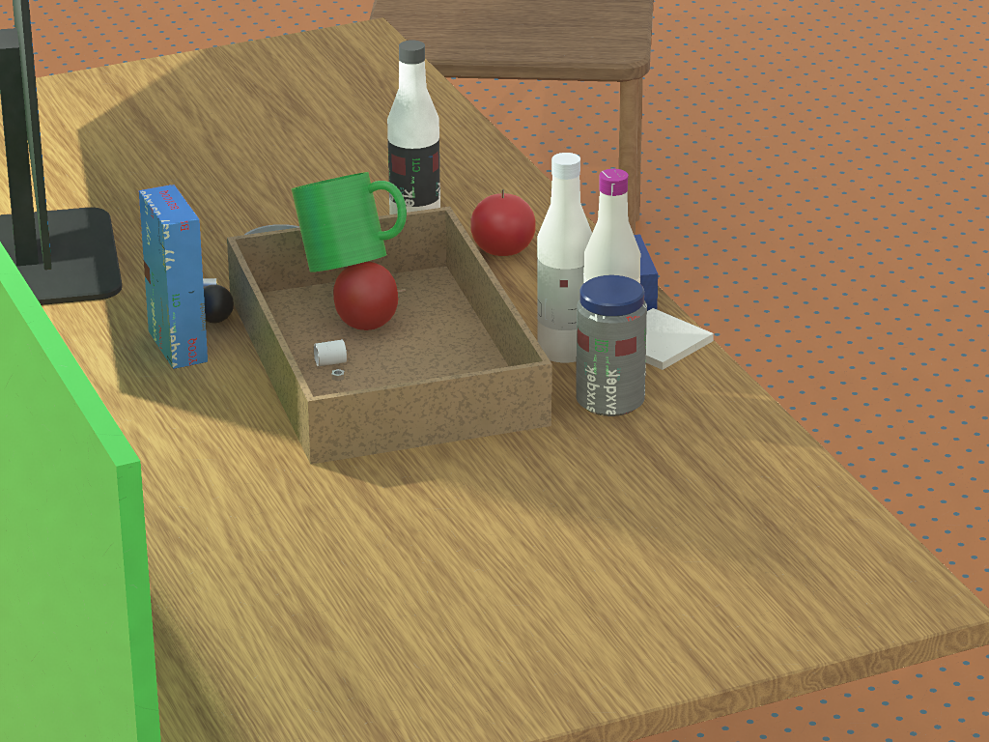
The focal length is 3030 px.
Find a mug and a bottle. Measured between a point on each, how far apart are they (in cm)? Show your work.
Mug: pixel (344, 220), depth: about 331.0 cm
Bottle: pixel (413, 135), depth: about 348.9 cm
Difference across the image: about 12.8 cm
Depth difference = 348.9 - 331.0 = 17.9 cm
Straight-line distance = sqrt(difference across the image^2 + depth difference^2) = sqrt(12.8^2 + 17.9^2) = 22.0 cm
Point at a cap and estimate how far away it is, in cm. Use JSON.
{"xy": [329, 353], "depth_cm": 327.1}
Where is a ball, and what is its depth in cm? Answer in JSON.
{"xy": [217, 303], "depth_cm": 334.9}
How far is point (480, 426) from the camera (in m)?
3.153
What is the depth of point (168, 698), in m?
2.762
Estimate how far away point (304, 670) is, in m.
2.799
